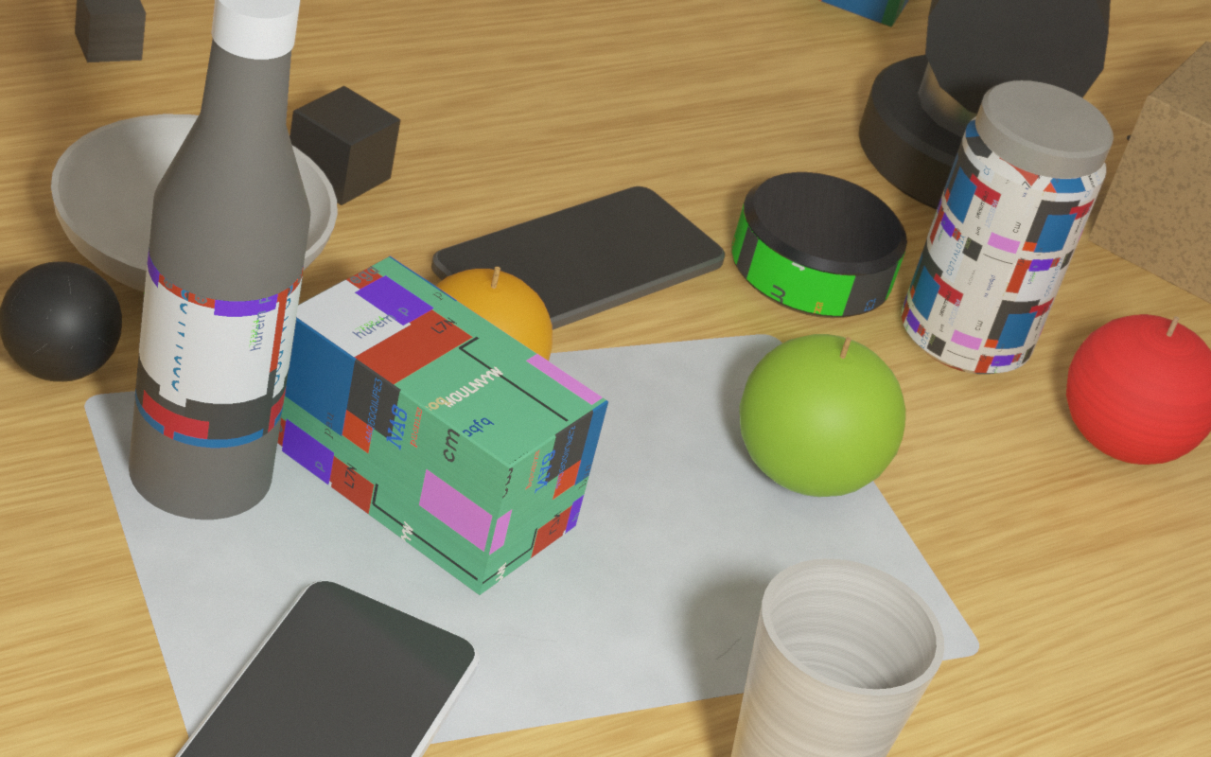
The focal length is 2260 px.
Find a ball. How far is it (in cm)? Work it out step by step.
Location: (60, 321)
Endpoints: (61, 261), (61, 381)
Size in pixels = 381 − 261 = 120 px
Actual size ≈ 5.1 cm
Distance from the camera = focal length × actual size / size in pixels = 2260 × 5.1 / 120 = 96.0 cm
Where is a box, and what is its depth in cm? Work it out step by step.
Location: (437, 423)
Endpoints: (294, 331), (576, 520)
Size in pixels = √((576 − 294)² + (520 − 331)²) = 339 px
Actual size ≈ 14.4 cm
Distance from the camera = focal length × actual size / size in pixels = 2260 × 14.4 / 339 = 96.0 cm
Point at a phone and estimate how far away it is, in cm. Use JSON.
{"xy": [592, 254], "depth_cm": 111.8}
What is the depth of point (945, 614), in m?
0.978
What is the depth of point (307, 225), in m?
0.868
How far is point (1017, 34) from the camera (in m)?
1.164
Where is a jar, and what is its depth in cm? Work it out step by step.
Location: (1007, 226)
Endpoints: (957, 369), (1058, 87)
Size in pixels = √((1058 − 957)² + (369 − 87)²) = 300 px
Actual size ≈ 14.5 cm
Distance from the camera = focal length × actual size / size in pixels = 2260 × 14.5 / 300 = 109.2 cm
